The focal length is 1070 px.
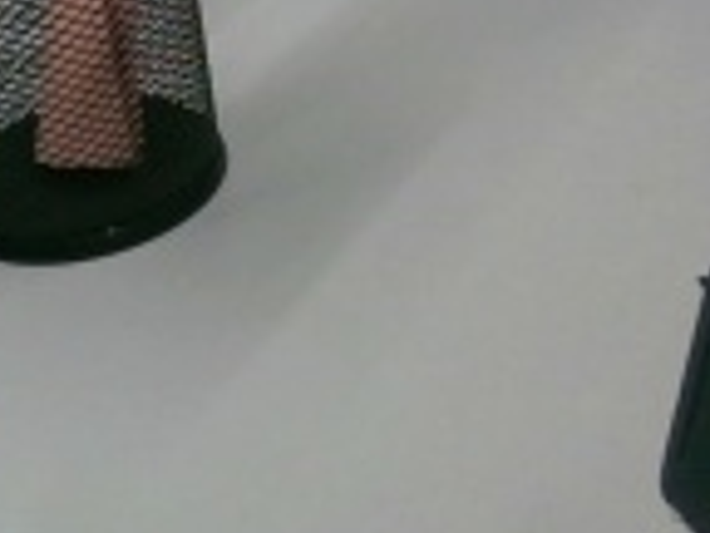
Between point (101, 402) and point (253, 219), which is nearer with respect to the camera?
point (101, 402)

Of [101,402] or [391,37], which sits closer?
[101,402]

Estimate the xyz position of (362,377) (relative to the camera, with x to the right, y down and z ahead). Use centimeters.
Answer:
(0.1, 2.4, 23.4)

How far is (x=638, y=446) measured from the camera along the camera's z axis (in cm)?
21.4

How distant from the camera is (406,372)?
23.5cm

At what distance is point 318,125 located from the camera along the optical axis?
1.073 feet

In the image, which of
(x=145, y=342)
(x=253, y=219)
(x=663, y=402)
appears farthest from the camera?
(x=253, y=219)

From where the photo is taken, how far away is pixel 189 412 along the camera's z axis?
228 millimetres

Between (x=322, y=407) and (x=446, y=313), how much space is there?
0.131ft

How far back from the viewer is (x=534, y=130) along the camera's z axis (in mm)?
314

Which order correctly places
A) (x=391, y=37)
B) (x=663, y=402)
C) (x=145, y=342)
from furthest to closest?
(x=391, y=37)
(x=145, y=342)
(x=663, y=402)

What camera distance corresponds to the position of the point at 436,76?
345mm

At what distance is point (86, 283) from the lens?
0.269m

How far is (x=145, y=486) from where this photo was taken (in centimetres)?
21.0

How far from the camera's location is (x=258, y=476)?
0.212 m

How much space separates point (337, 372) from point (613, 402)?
5.4 centimetres

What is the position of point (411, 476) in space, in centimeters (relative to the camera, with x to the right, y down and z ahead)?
(1.0, 4.0, 21.1)

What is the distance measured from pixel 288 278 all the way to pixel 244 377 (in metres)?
0.037

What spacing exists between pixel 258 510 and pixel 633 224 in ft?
0.398

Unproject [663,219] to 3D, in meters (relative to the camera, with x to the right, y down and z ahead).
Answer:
(0.069, -0.010, 0.275)

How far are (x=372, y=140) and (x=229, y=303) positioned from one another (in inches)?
3.17
